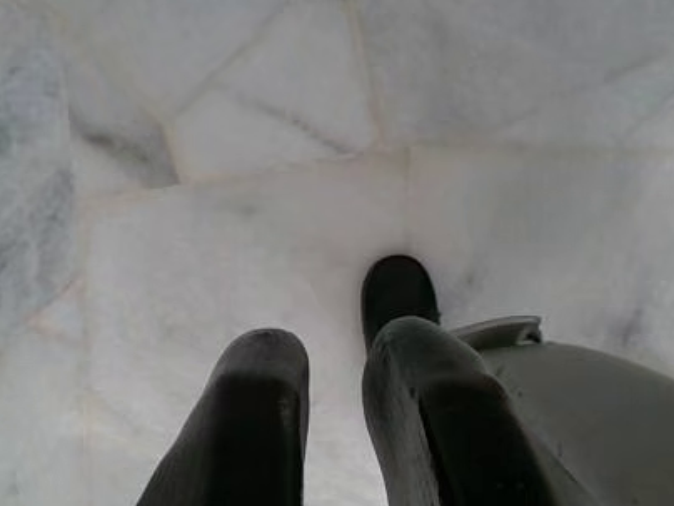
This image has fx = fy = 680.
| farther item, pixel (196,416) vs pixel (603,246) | Pixel (603,246) |
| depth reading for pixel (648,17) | 69 centimeters |
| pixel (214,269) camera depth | 68 centimeters |
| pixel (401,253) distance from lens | 68 centimeters |
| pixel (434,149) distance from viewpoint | 68 centimeters |
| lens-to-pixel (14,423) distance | 69 centimeters |
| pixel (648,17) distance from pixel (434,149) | 24 centimeters |
